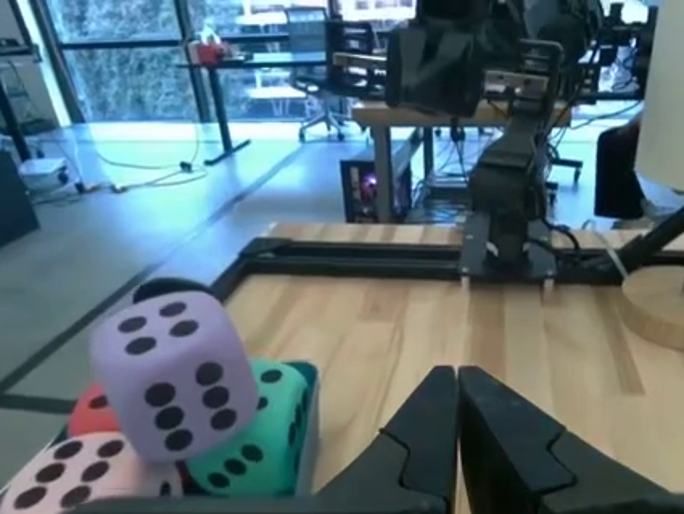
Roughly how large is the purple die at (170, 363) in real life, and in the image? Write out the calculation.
Actual size: about 10.4 cm
Endpoints: (141, 302), (210, 446)
Size in the image = sqrt((210 - 141)^2 + (446 - 302)^2) = 160 px
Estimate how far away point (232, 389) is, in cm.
32.8
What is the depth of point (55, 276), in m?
2.689
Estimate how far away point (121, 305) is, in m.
2.394
